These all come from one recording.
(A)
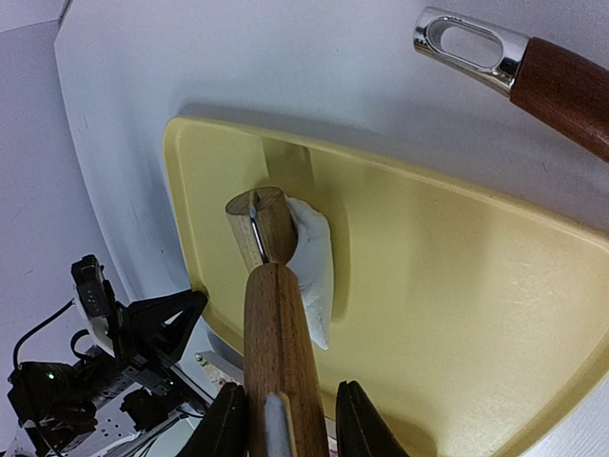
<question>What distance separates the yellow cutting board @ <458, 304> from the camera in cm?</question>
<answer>The camera is 14.1 cm from the yellow cutting board @ <458, 304>.</answer>
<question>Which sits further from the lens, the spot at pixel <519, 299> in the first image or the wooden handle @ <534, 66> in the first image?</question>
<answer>Probably the spot at pixel <519, 299> in the first image.</answer>
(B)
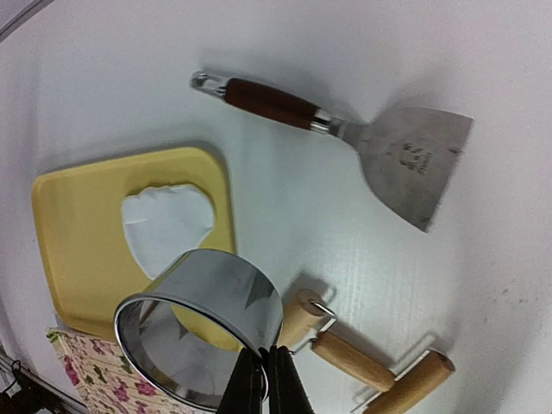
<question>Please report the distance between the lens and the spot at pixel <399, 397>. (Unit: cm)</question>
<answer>Looks like 22.5 cm.</answer>
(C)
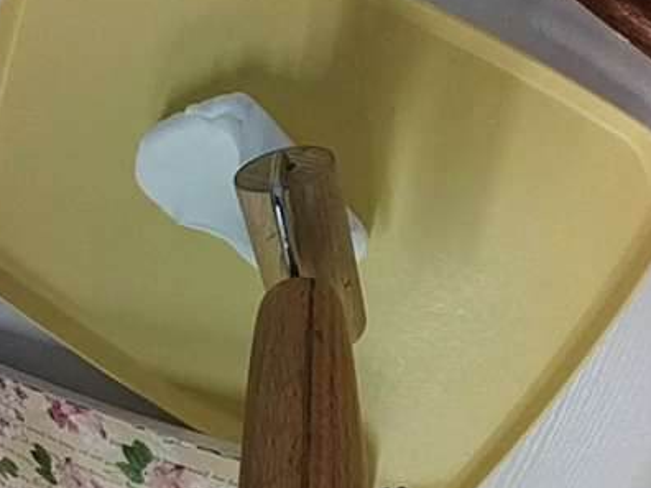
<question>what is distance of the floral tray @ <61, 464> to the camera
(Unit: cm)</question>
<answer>It's about 31.8 cm away.</answer>
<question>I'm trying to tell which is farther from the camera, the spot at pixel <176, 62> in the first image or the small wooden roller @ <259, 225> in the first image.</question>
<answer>Probably the spot at pixel <176, 62> in the first image.</answer>
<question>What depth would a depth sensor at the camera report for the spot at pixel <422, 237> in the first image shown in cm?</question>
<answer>I'd say 14.1 cm.</answer>
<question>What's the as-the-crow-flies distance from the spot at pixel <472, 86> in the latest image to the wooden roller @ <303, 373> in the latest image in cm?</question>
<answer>roughly 14.0 cm</answer>
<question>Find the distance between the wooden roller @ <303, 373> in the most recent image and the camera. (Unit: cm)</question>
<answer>I'd estimate 10.7 cm.</answer>
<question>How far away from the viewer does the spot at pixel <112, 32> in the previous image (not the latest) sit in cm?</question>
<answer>Roughly 27.0 cm from the viewpoint.</answer>
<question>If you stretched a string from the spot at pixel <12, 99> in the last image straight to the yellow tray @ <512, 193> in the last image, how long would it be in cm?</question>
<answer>Estimated: 24.4 cm.</answer>
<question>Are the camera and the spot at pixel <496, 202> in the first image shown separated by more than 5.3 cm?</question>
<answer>Yes</answer>
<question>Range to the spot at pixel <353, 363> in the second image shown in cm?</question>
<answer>Depth: 23.2 cm.</answer>
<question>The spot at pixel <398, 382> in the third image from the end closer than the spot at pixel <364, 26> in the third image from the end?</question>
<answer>No</answer>
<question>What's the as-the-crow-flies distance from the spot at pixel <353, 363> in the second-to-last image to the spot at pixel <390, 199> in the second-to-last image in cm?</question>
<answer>Straight line: 14.6 cm.</answer>
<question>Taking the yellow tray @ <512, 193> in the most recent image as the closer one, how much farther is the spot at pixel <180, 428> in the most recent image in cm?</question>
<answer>6.2 cm.</answer>
